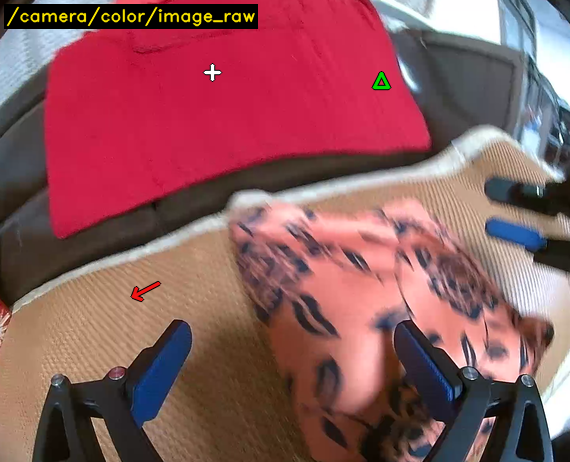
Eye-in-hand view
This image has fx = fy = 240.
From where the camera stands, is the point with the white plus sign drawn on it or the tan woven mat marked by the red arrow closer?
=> the tan woven mat marked by the red arrow
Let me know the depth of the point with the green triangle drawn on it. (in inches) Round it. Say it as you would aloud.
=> nineteen inches
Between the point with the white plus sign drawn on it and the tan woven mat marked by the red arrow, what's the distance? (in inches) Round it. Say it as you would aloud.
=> sixteen inches
